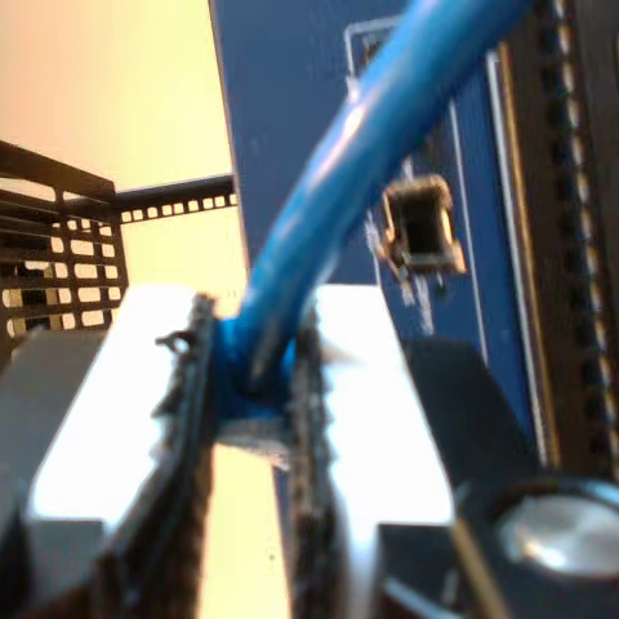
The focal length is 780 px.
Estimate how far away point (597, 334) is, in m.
0.121
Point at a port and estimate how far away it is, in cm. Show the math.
Pixel: (422, 244)
Opposite edges: (409, 181), (427, 272)
Apparent span = √((427 - 409)² + (272 - 181)²) = 93 px
True span ≈ 1.6 cm
Distance from the camera = focal length × true span / apparent span = 780 × 1.6 / 93 = 13.4 cm
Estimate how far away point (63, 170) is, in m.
0.515
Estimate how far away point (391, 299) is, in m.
0.136
